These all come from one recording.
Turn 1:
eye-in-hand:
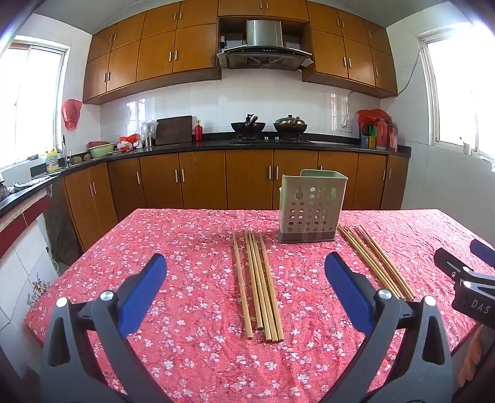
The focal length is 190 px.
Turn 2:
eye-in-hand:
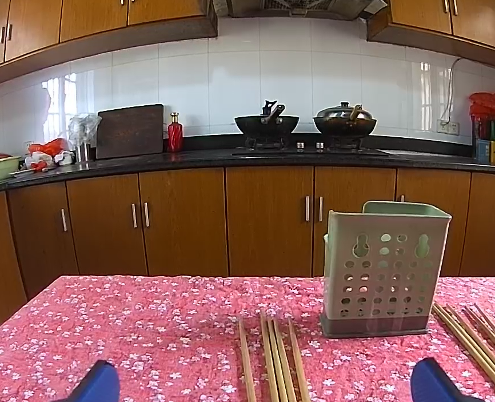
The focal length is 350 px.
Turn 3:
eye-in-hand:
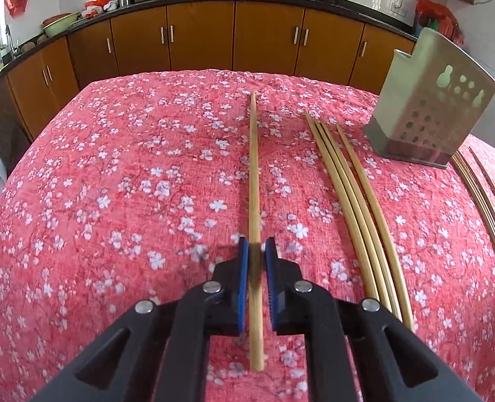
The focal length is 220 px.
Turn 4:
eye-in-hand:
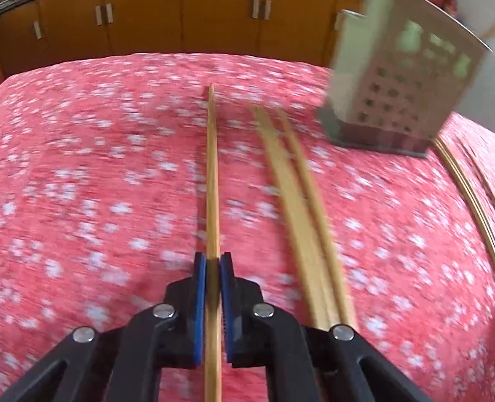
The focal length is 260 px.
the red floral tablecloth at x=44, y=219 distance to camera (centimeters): 12.1
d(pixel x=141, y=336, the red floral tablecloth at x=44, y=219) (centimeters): 11.4
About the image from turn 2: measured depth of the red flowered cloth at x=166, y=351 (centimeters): 33.1
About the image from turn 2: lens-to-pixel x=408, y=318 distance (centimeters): 34.2
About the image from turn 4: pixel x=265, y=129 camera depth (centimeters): 19.5
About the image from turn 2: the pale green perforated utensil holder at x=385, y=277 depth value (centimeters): 33.3
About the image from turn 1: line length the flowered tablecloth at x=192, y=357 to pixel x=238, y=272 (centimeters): 15.8
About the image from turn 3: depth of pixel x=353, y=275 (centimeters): 11.9
